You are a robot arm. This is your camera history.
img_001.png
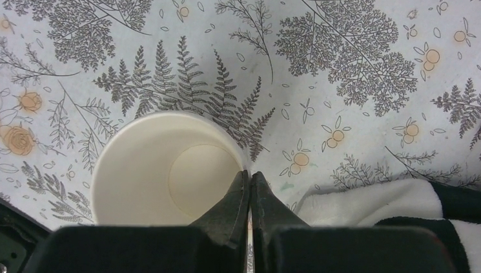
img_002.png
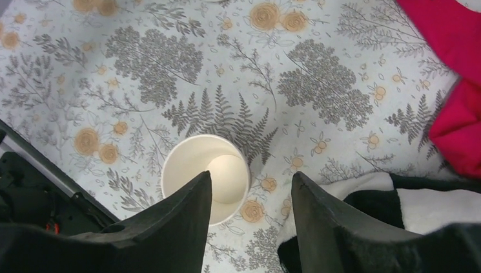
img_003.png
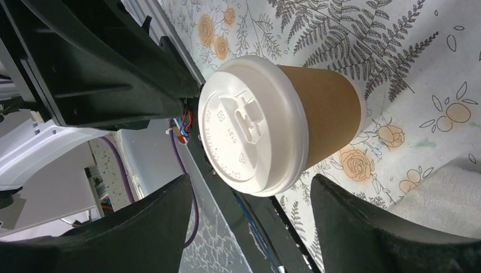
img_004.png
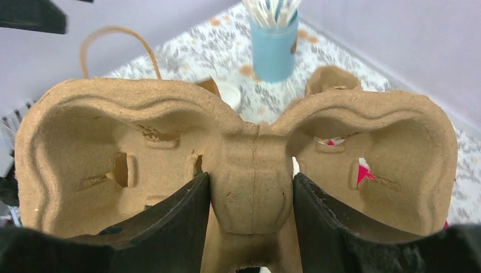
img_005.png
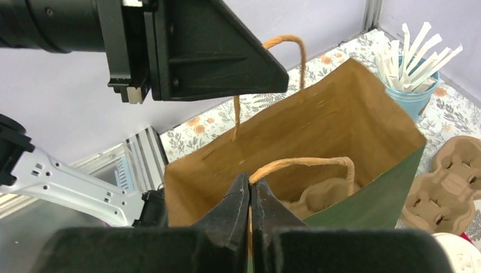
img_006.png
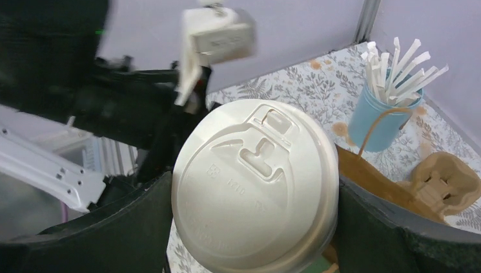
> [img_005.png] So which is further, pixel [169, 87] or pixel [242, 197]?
pixel [169, 87]
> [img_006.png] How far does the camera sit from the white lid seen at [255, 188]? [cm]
approximately 12.3 cm
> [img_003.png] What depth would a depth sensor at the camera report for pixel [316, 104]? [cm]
approximately 16.3 cm
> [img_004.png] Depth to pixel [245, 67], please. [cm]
approximately 73.9 cm
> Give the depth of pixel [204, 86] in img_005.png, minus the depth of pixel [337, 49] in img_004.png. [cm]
-57.0 cm
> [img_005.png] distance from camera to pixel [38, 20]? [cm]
approximately 13.8 cm
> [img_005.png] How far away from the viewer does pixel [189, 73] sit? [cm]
approximately 16.9 cm
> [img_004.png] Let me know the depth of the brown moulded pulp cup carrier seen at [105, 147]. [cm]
approximately 15.5 cm
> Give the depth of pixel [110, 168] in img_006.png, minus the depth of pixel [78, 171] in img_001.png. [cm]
40.2 cm
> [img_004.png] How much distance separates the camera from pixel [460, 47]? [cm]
approximately 52.7 cm
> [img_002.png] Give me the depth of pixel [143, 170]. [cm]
approximately 38.1 cm
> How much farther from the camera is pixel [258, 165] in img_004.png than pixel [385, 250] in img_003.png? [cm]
6.4 cm
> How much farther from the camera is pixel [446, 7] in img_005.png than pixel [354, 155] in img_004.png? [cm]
44.3 cm
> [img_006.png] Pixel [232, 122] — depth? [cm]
approximately 13.5 cm
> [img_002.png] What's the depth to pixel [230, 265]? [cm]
approximately 34.0 cm
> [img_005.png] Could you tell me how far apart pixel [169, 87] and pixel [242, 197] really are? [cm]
approximately 8.5 cm
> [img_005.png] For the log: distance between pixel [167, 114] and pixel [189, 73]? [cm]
approximately 64.8 cm
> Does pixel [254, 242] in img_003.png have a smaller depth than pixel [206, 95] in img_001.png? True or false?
false
